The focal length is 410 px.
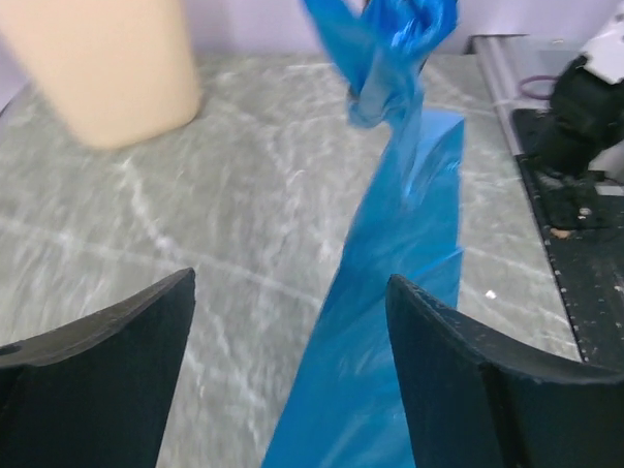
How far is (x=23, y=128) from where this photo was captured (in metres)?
0.564

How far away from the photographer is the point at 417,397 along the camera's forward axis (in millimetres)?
109

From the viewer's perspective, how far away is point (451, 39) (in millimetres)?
686

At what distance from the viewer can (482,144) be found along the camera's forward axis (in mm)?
547

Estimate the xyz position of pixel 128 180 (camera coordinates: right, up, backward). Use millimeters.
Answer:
(-234, 69, -511)

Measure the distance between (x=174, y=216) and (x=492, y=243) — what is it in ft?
1.218

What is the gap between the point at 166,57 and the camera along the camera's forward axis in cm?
47.2

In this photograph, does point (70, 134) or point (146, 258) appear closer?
point (146, 258)

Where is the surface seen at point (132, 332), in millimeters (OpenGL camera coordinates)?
(-44, -24, -97)

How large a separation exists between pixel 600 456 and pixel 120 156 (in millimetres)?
580

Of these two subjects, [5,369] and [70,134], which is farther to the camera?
[70,134]

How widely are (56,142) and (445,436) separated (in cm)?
62.4

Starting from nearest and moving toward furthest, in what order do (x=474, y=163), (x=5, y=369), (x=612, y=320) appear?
(x=5, y=369)
(x=612, y=320)
(x=474, y=163)

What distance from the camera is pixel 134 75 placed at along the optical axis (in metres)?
0.466

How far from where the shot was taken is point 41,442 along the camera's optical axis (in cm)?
6.6

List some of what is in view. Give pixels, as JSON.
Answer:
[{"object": "hanging bag", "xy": [410, 253]}]

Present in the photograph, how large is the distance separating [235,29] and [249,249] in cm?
42.2

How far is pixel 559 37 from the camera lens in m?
0.675
